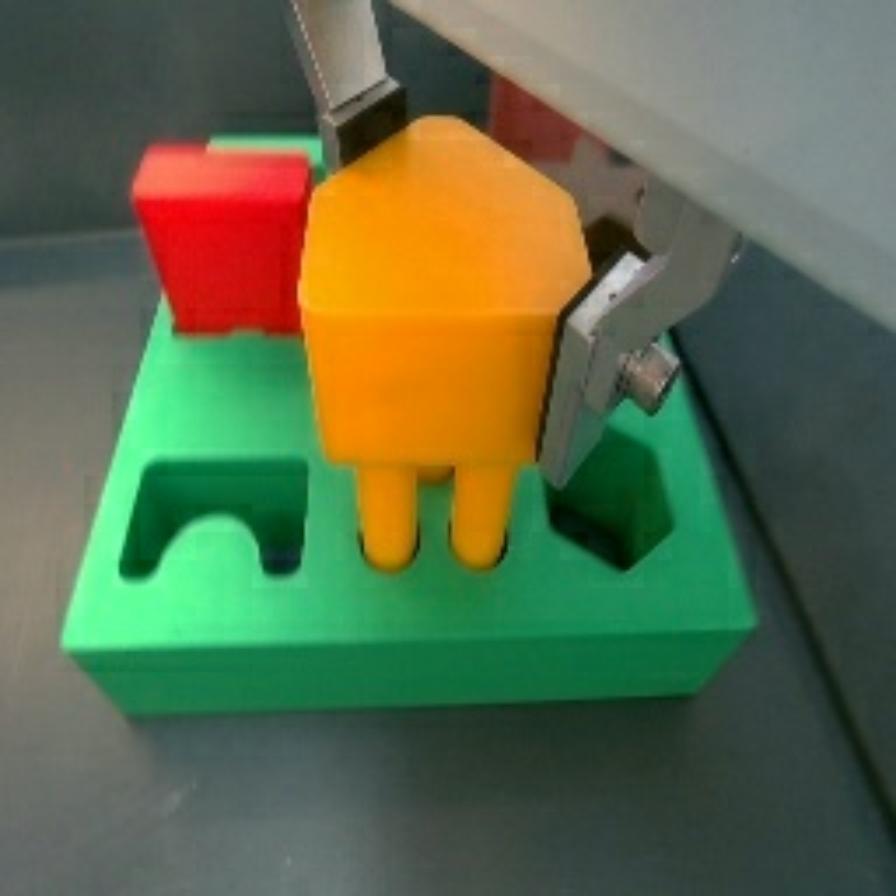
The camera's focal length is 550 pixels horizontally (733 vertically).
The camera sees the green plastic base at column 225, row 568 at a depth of 0.19 meters.
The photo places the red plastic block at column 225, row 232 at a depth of 0.21 meters.
